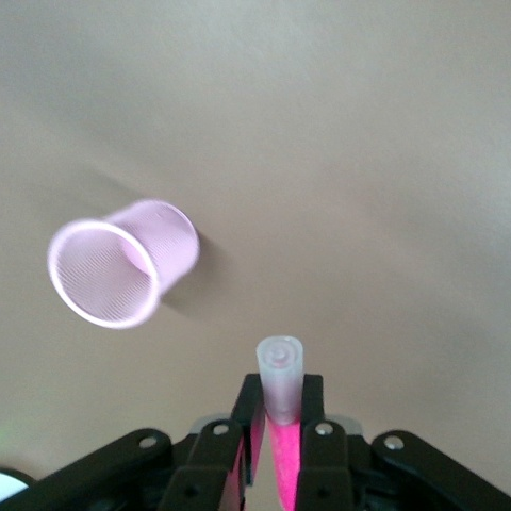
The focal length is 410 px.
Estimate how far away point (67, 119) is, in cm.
38.0
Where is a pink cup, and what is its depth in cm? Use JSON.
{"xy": [112, 265], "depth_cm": 39.3}
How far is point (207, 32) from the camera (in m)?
0.342
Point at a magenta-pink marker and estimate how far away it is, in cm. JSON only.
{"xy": [280, 353], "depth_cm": 13.5}
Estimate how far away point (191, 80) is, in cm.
35.6
